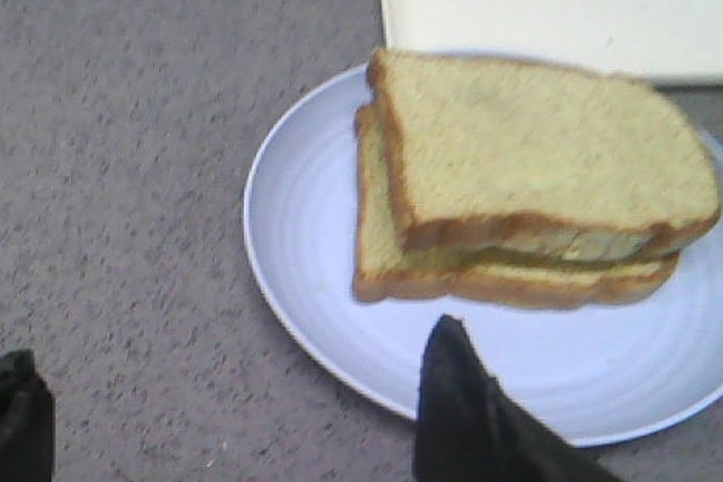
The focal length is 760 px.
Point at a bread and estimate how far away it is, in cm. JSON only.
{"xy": [546, 159], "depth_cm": 31.9}
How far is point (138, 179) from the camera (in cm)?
40.2
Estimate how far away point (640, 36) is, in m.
0.446
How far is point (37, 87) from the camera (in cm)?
45.2
